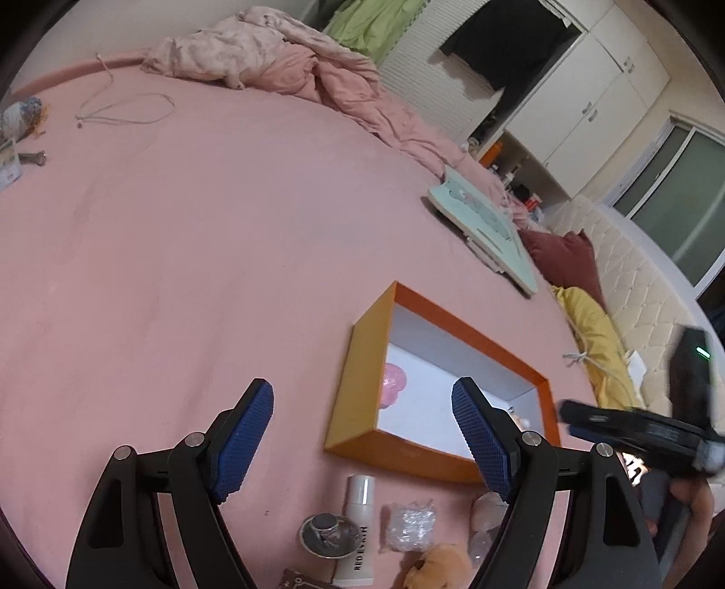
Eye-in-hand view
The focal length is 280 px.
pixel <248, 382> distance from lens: 17.4 cm
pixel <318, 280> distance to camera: 27.1 cm
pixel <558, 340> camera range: 59.6 cm
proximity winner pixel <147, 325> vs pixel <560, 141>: pixel <147, 325>
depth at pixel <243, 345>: 18.8 cm
